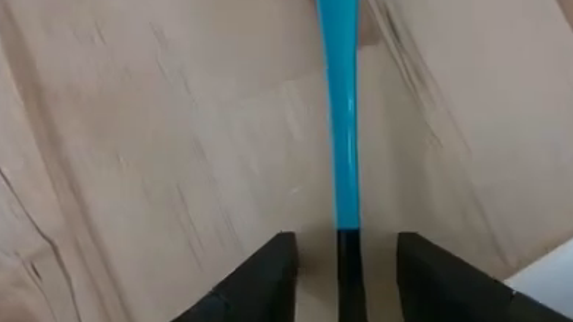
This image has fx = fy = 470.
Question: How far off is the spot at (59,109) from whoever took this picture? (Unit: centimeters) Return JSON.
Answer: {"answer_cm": 10.8}

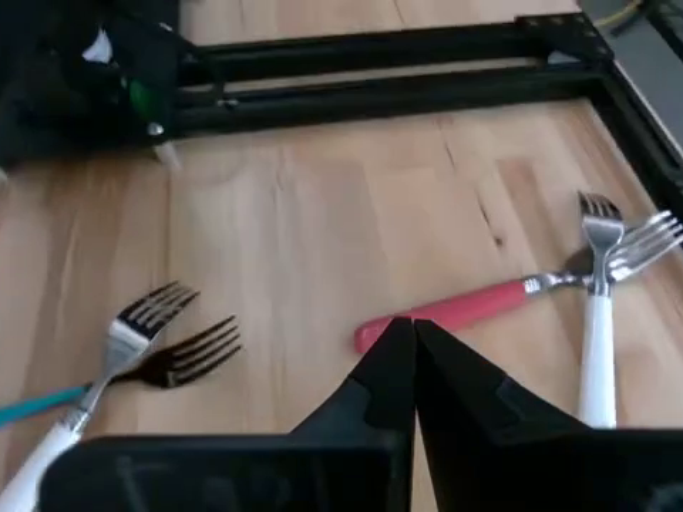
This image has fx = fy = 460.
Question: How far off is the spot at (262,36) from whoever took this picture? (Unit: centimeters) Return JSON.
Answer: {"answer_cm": 34.1}

